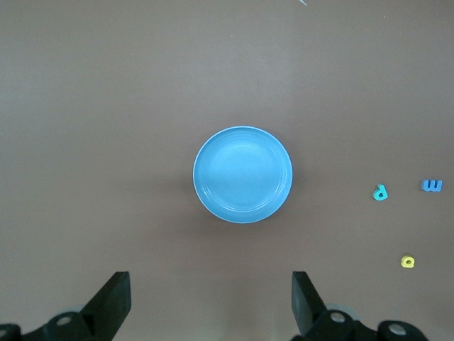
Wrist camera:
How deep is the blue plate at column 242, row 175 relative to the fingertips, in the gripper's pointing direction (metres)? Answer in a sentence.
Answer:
Looking down the gripper's axis, the fingertips are behind the blue plate at column 242, row 175 by 0.400 m.
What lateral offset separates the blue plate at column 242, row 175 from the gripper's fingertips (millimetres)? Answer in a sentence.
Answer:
The off-center distance of the blue plate at column 242, row 175 from the gripper centerline is 36 mm to the right.
